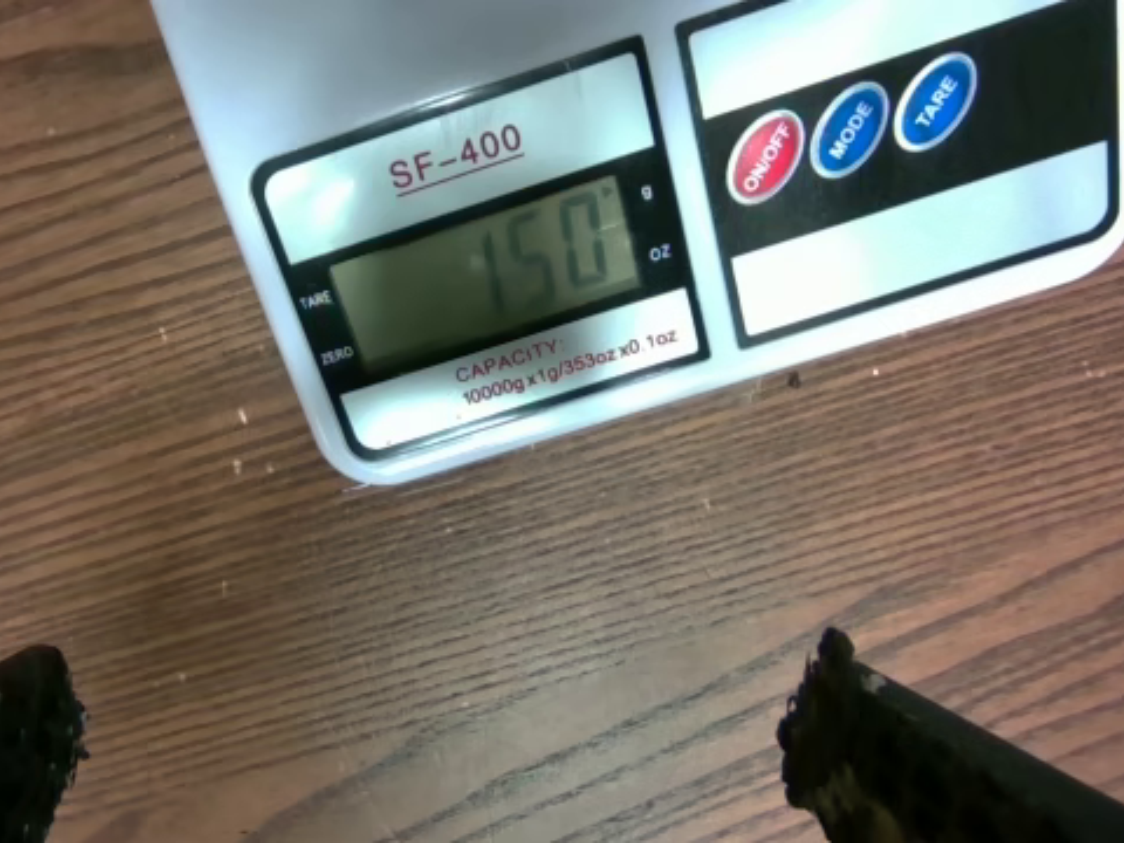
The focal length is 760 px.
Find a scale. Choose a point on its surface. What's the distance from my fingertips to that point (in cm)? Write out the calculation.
Where the fingertips would meet: at (443, 692), depth ≈ 9.5 cm
Scale: at (638, 223), depth ≈ 13.1 cm
Ahead = object depth - fingertip depth = 13.1 - 9.5 = 3.6 cm
Right of the fingertips ≈ 3.3 cm
Down from the fingertips ≈ -6.8 cm
Total distance = √(ahead² + right² + down²) = √(3.6² + 3.3² + (-6.8)²) = 8.4 cm
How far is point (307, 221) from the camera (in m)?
0.130
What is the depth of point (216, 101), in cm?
12.3
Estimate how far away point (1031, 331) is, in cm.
15.2
